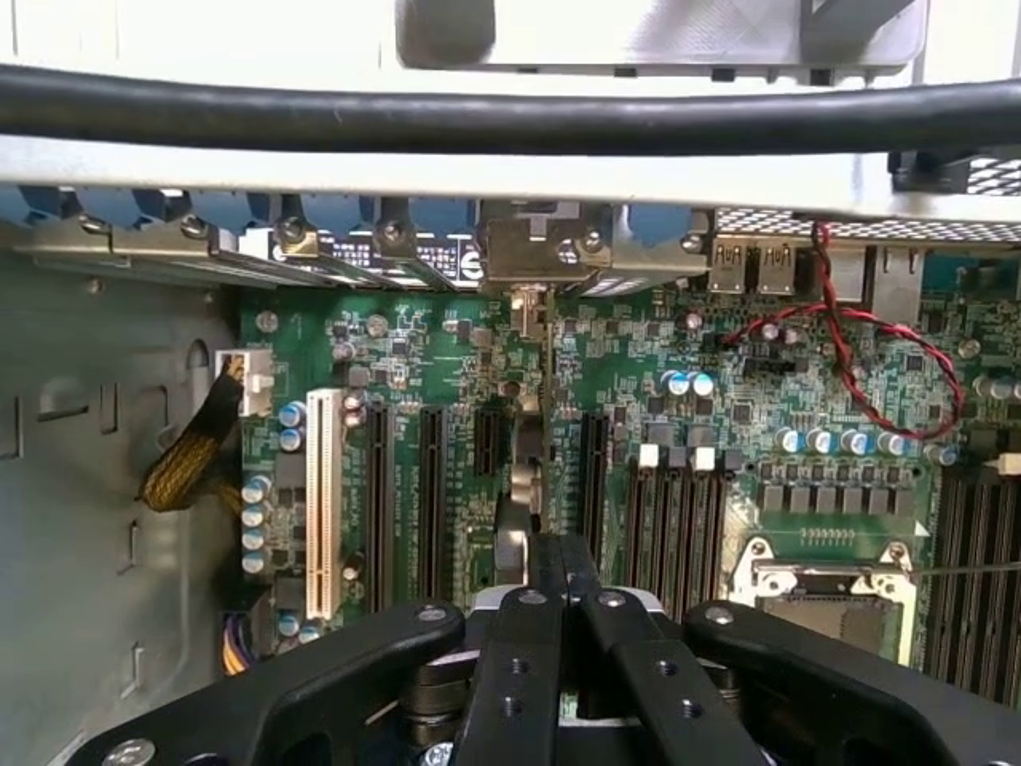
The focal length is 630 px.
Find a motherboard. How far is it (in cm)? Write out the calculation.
Location: (441, 426)
Edges: (246, 478), (1005, 478)
Size in the image = 1005 - 246 = 759 px
True size ≈ 28.6 cm
Distance from the camera = focal length × true size / size in the image = 630 × 28.6 / 759 = 23.7 cm
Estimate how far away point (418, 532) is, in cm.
24.4
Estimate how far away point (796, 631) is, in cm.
10.1
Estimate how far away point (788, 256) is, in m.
0.221
